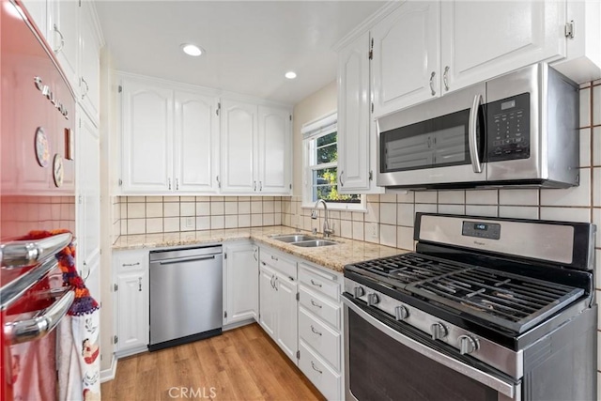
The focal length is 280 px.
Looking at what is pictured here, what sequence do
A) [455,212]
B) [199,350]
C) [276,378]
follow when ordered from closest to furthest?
[455,212] → [276,378] → [199,350]

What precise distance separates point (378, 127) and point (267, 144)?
1.78 m

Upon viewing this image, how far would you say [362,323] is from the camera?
1332mm

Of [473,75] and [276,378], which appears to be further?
[276,378]

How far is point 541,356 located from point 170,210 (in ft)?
9.77

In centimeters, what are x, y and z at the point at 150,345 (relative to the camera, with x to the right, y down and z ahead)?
(-125, 121, 232)

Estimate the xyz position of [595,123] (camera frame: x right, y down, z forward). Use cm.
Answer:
(116, -30, 109)

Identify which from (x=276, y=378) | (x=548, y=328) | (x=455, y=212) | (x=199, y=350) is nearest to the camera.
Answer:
(x=548, y=328)

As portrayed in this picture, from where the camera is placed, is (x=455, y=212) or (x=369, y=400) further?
(x=455, y=212)

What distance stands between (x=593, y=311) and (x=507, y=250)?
331 millimetres

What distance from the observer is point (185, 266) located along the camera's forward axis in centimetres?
243

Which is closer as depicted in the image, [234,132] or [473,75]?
[473,75]

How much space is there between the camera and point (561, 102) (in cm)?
104

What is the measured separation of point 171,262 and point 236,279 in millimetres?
616

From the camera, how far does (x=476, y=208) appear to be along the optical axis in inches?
58.1

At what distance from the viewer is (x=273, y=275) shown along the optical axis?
2.33 meters

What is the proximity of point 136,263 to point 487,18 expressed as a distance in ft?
8.82

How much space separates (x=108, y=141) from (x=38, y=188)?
1.71 m

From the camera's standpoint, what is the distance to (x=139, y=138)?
2.53 m

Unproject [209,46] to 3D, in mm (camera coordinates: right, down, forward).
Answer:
(-658, -1117, 2016)

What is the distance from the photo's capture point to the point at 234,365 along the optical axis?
2.14 metres

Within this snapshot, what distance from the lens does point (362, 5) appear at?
5.20 ft

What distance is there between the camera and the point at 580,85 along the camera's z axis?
3.68 feet
